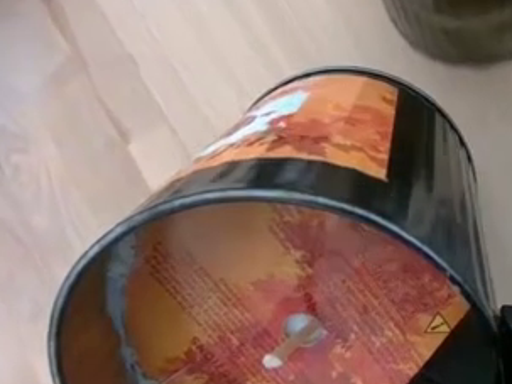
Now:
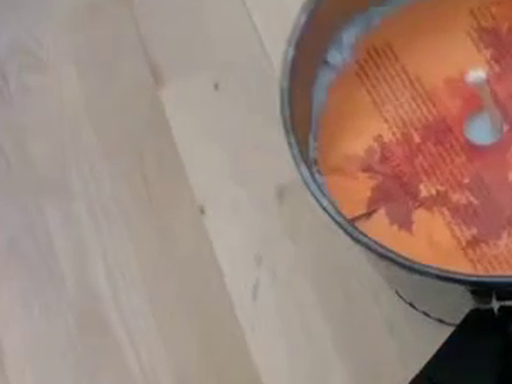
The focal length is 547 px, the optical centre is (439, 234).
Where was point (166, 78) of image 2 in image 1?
[131, 133]
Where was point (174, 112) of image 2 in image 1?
[144, 163]
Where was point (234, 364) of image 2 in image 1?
hidden
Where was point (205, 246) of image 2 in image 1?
hidden
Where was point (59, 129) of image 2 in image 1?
[52, 198]
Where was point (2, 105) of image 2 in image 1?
[0, 187]
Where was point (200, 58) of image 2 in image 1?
[156, 108]
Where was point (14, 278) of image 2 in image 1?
[43, 336]
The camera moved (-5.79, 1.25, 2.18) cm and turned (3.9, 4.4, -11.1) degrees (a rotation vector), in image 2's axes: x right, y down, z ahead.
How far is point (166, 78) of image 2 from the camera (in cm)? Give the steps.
Same point in image 1: (131, 133)
Lens distortion: small
With the camera's turn undone = (131, 133) rotated by (-3.9, -4.4, 11.1) degrees = (101, 104)
Shift in x = 101 − 166 = -65 px
Pixels from centre = 101 − 439 = -338 px
Depth = (focal length × move right − pixels from centre × move ahead) / shift = (547 × (-5.79) − (-338) × 2.18) / (-65) = (-3167.13 − (-736.84)) / (-65) = -2430.29 / (-65) = 37.4 cm
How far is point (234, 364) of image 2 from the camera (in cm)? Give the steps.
Same point in image 1: hidden, so can't triangulate
Estimated depth ≈ 32.0 cm
